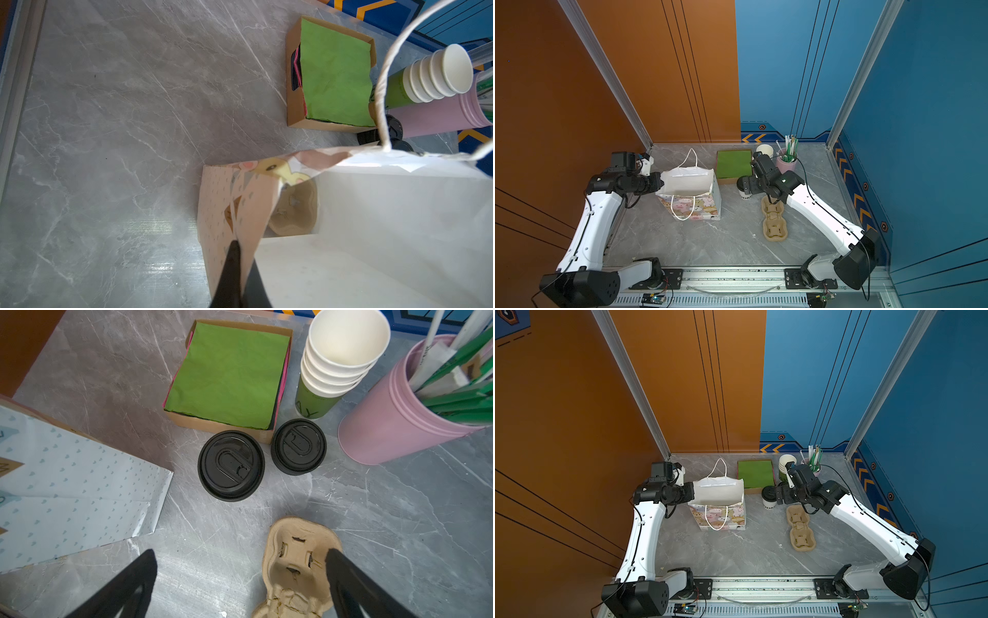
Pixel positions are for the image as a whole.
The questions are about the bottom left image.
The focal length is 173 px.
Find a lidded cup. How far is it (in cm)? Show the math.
Pixel: (231, 465)
Endpoints: (228, 501), (233, 431)
Size in the image = sqrt((233 - 228)^2 + (501 - 431)^2) = 70 px
Physical size ≈ 8.6 cm
Distance = focal length * physical size / size in the image = 173 * 8.6 / 70 = 21.3 cm
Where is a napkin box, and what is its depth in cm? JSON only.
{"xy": [192, 421], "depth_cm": 33.0}
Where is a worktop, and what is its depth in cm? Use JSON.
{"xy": [212, 539], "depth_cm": 31.4}
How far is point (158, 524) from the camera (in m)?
0.33
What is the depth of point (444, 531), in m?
0.29
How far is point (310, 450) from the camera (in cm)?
28.4
